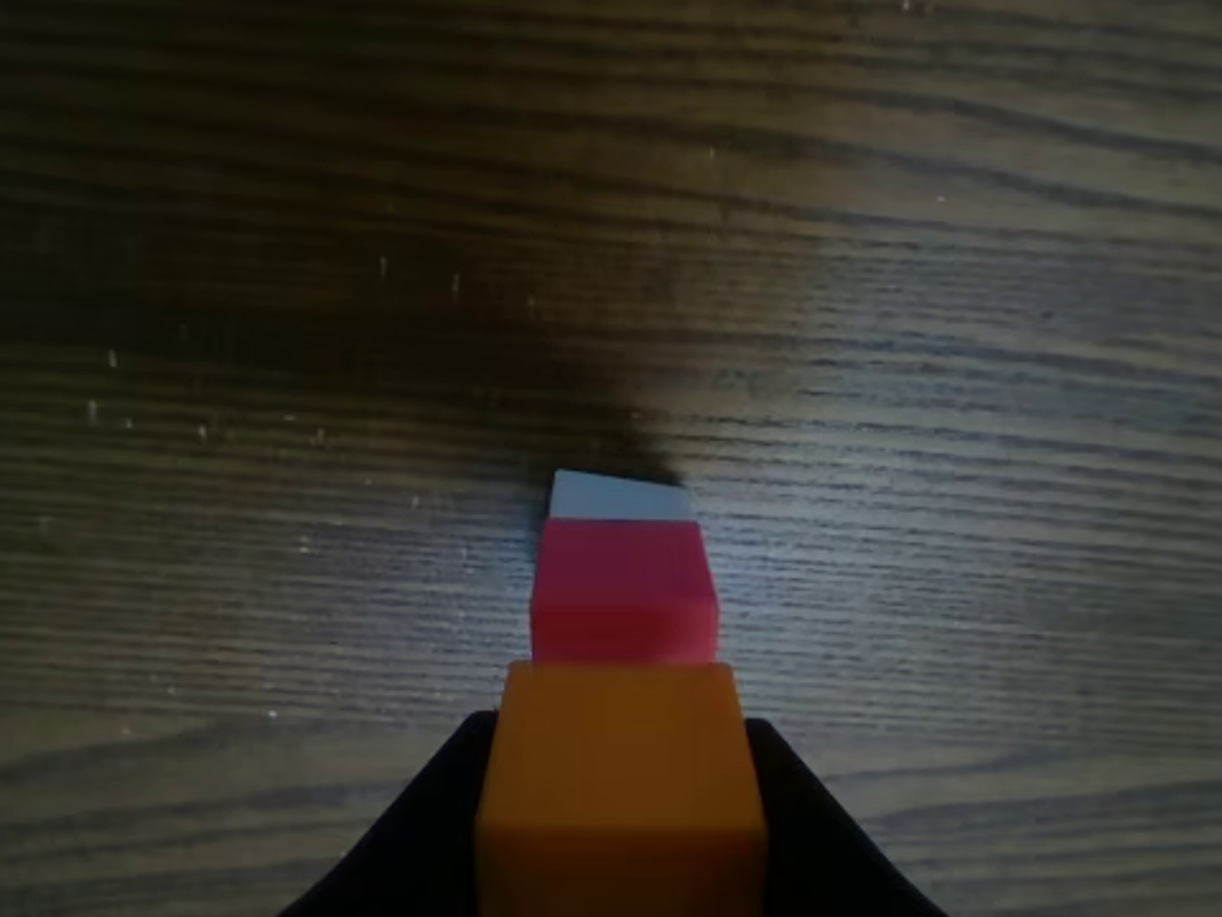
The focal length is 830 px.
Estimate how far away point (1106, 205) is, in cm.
14.5
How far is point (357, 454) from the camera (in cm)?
15.8
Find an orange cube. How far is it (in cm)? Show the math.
Location: (617, 831)
Endpoints: (484, 789), (757, 789)
Size in the image = 757 - 484 = 273 px
Physical size: about 2.6 cm
Distance from the camera = focal length * physical size / size in the image = 830 * 2.6 / 273 = 7.9 cm
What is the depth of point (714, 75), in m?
0.137
